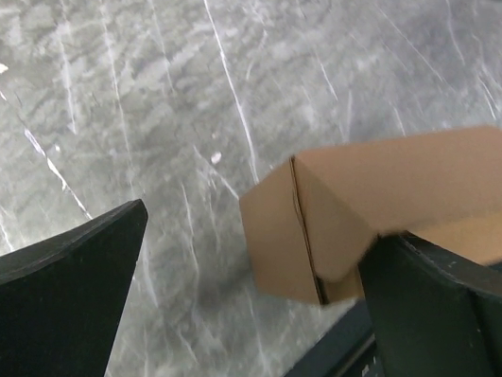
Looking down from my wrist, is the cardboard at column 462, row 188 off to my left? -> No
